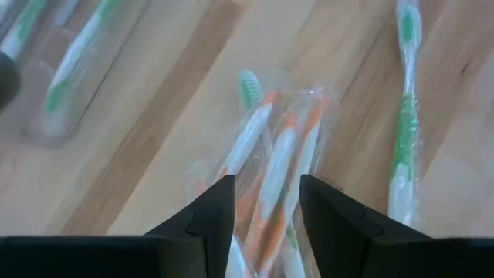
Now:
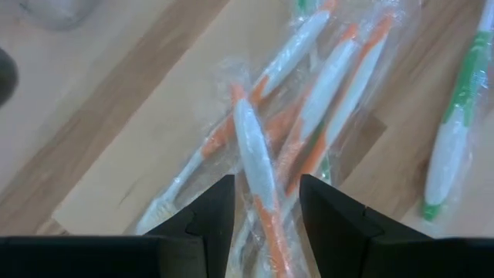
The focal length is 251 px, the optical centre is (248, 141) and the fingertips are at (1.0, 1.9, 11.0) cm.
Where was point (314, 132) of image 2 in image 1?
[274, 210]
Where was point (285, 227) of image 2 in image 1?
out of view
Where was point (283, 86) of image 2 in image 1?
[241, 175]
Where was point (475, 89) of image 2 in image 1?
[410, 147]
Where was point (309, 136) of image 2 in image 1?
[270, 214]
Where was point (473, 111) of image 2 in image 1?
[413, 168]
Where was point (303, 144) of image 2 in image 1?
[266, 222]
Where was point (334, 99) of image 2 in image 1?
[287, 177]
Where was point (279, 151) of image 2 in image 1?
[247, 233]
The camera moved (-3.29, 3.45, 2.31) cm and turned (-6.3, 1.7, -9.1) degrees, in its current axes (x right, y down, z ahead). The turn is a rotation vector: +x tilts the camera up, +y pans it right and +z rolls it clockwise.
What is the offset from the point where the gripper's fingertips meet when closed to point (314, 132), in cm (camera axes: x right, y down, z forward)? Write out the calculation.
In image 1: (274, 210)
Lens distortion: small
Without the rotation = (274, 210) rotated by (6.3, -1.7, 9.1) degrees = (257, 184)
Shift in x = 257 − 314 = -57 px
Pixels from centre = 257 − 248 = 9 px
Depth = (focal length × move right − pixels from centre × move ahead) ÷ shift = (251 × (-3.29) − 9 × 2.31) ÷ (-57) = (-825.79 − 20.79) ÷ (-57) = -846.58 ÷ (-57) = 14.9 cm
Right of the camera = (x − centre x) × depth ÷ focal length = (314 − 248) × 14.9 ÷ 251 = 3.9 cm
Down from the camera = (y − centre y) × depth ÷ focal length = (132 − 141) × 14.9 ÷ 251 = -0.5 cm
From the fingertips = (right, down, depth) − fingertips = (3.9, -0.5, 14.9) − (1.0, 1.9, 11.0) = (2.9, -2.4, 3.9) cm
If I closed now, would that point be between the fingertips? no
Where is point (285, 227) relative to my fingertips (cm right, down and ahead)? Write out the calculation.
In image 1: out of view, so can't triangulate
Depth ≈ 14.4 cm
Right of the camera = (x − centre x) × depth ÷ focal length = (285 − 248) × 14.4 ÷ 251 = 2.1 cm
Down from the camera = (y − centre y) × depth ÷ focal length = (227 − 141) × 14.4 ÷ 251 = 4.9 cm
From the fingertips = (right, down, depth) − fingertips = (2.1, 4.9, 14.4) − (1.0, 1.9, 11.0) = (1.1, 3.0, 3.4) cm
If I closed now, would that point be between the fingertips? no
